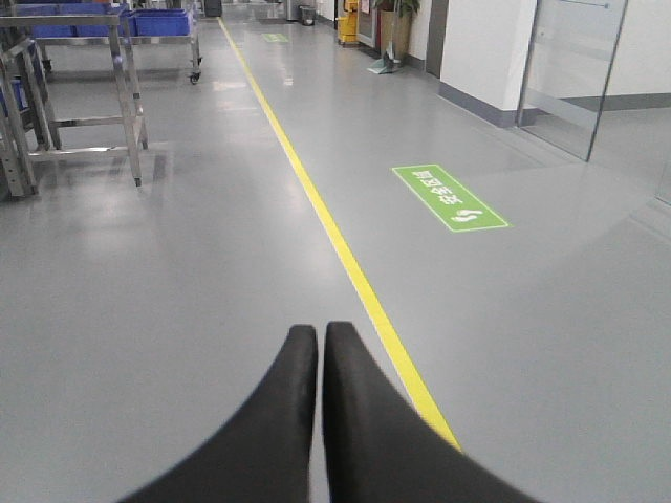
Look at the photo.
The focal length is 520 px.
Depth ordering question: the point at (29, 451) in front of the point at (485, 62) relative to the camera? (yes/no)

yes

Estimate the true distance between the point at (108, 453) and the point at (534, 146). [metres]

2.86 m

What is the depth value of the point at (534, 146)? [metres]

3.19 m

